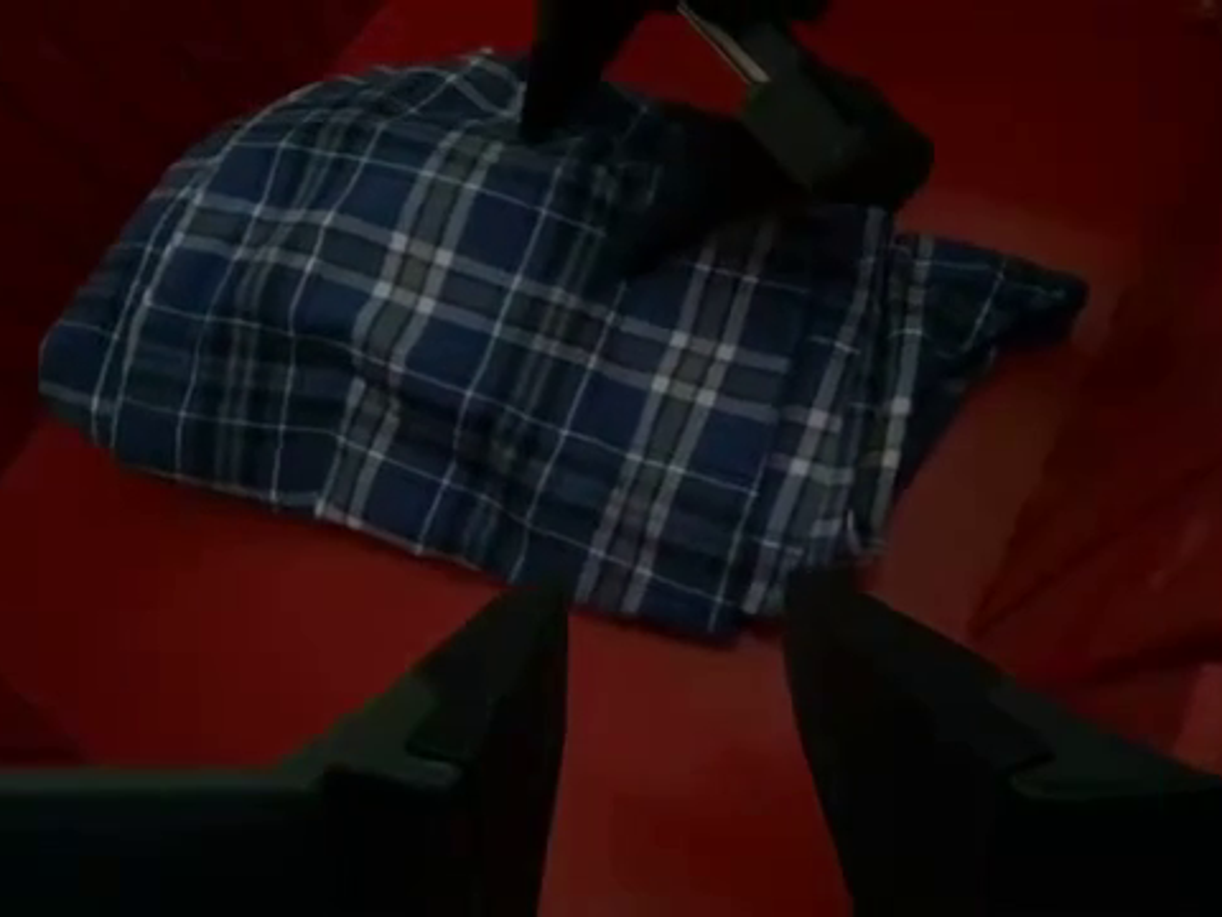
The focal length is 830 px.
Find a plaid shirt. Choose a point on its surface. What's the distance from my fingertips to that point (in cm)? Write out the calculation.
Where the fingertips would meet: at (691, 609), depth ≈ 11.0 cm
Plaid shirt: at (329, 368), depth ≈ 21.7 cm
Forward = object depth - fingertip depth = 21.7 - 11.0 = 10.7 cm
Right of the fingertips ≈ -8.5 cm
Down from the fingertips ≈ -4.5 cm
Straight-line distance = √(forward² + right² + down²) = √(10.7² + (-8.5)² + (-4.5)²) = 14.4 cm
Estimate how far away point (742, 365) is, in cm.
20.2
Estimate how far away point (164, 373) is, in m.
0.221
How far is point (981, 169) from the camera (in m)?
0.250
